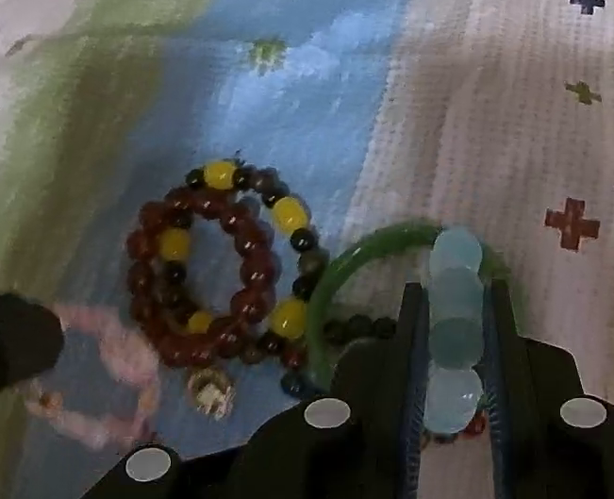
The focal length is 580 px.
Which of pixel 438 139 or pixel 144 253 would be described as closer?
pixel 438 139

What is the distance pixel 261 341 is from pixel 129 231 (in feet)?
0.27

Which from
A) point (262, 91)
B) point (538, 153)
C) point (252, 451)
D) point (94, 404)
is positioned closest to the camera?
point (252, 451)

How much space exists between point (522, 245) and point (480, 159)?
0.04 meters

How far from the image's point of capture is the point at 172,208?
238 mm

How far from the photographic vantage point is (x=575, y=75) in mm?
208

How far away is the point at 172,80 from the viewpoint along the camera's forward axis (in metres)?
0.27

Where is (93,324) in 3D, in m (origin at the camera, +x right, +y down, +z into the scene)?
(-0.092, 0.034, 0.235)

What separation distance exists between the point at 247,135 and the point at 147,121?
56 millimetres

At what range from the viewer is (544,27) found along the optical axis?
0.724 ft

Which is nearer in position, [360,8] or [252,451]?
[252,451]

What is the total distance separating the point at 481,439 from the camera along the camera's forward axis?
0.574 ft

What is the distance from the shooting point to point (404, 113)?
0.736ft

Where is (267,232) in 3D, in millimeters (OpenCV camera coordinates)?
(-15, -6, 223)

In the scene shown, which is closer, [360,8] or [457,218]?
[457,218]

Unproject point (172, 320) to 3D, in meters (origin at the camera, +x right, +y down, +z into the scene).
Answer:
(-0.054, 0.028, 0.225)

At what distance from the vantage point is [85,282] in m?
0.24

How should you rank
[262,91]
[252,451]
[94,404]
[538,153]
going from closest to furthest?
[252,451] → [538,153] → [94,404] → [262,91]

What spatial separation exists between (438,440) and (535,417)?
10.9cm

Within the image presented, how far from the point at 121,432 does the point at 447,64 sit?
0.20 m

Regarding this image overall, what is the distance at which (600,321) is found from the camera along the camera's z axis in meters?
0.17

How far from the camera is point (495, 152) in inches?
8.11

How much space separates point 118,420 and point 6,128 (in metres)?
0.17
